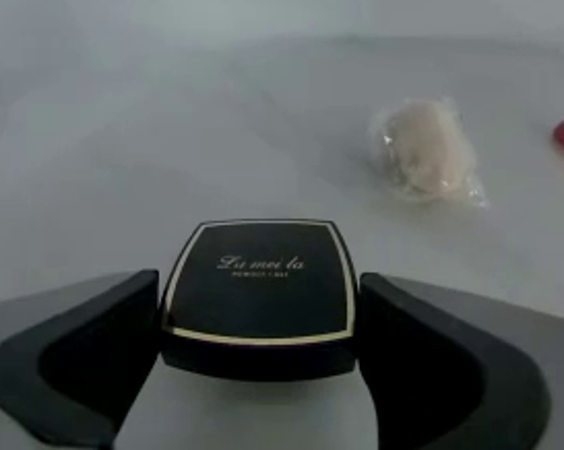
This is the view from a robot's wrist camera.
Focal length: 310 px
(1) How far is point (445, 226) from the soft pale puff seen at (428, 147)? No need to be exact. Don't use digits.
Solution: Two inches.
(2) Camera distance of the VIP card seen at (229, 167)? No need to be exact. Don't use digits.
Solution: Not in the image.
